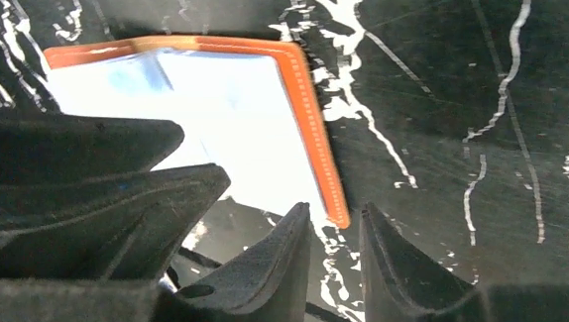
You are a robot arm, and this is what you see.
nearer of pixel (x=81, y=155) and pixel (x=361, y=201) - pixel (x=81, y=155)
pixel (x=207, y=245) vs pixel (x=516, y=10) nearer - pixel (x=516, y=10)
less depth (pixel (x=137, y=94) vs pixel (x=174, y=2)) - pixel (x=174, y=2)
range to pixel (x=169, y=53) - 8.2 inches
